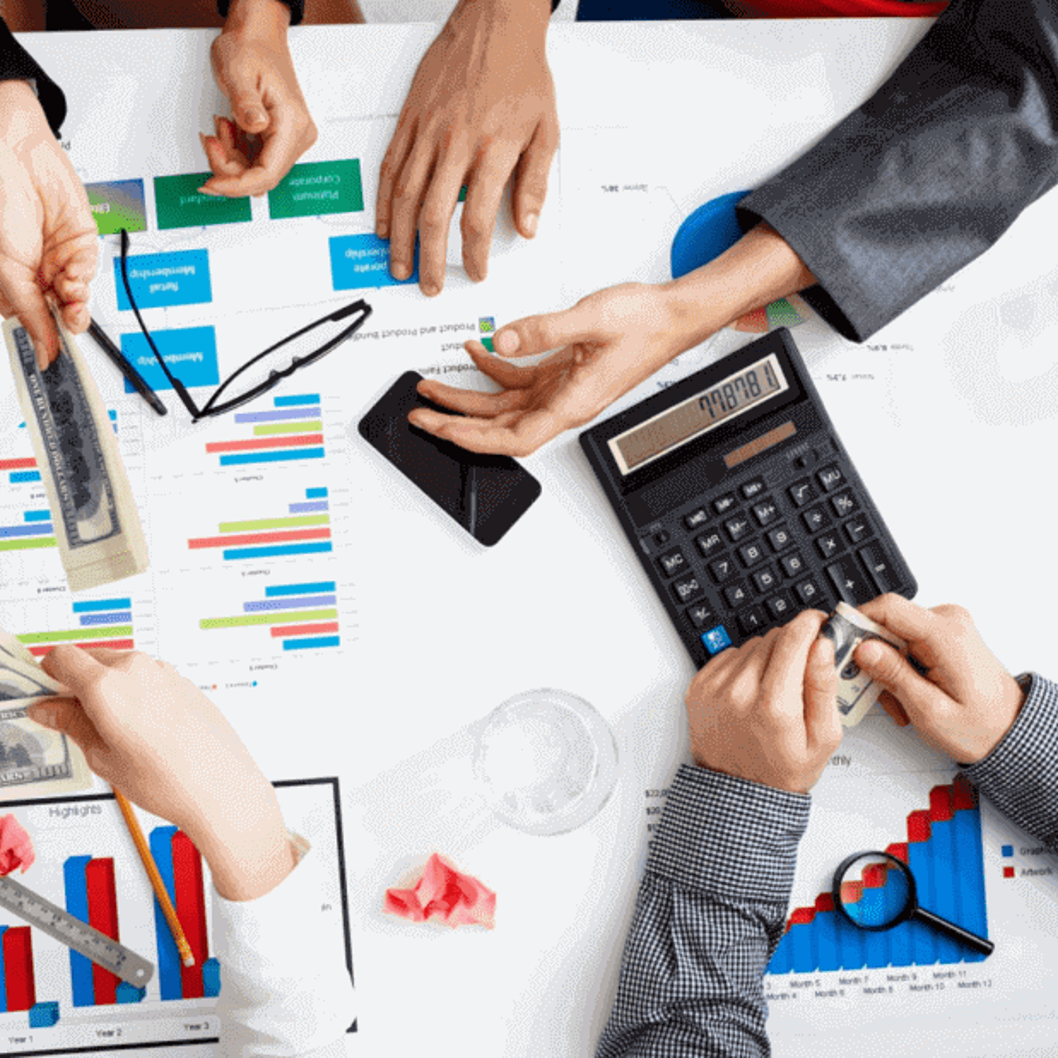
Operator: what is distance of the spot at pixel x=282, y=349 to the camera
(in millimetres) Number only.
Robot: 760
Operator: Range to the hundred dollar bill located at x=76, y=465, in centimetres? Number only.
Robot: 73.0
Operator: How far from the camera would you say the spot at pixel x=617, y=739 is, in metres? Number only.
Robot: 0.765
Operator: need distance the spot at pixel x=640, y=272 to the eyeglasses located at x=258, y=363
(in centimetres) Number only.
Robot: 23.8
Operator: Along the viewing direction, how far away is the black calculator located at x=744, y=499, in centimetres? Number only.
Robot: 75.2
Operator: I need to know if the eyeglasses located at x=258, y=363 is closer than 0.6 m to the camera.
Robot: no
